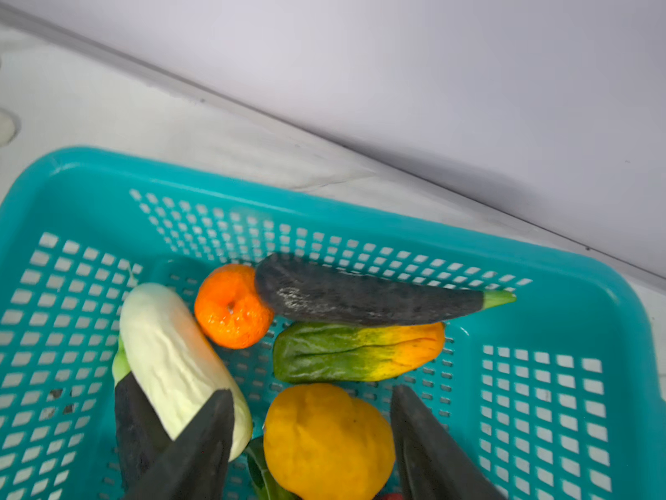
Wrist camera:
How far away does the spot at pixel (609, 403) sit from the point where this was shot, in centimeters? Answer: Roughly 16.2 cm from the viewpoint.
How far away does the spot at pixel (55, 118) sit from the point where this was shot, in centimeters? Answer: Roughly 25.9 cm from the viewpoint.
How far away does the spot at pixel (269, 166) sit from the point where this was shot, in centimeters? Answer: Roughly 27.3 cm from the viewpoint.
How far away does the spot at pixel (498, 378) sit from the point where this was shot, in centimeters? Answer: Roughly 22.4 cm from the viewpoint.
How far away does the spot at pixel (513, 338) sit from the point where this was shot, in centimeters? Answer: Roughly 22.0 cm from the viewpoint.
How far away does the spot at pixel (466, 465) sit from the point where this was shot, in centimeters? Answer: Roughly 6.6 cm from the viewpoint.
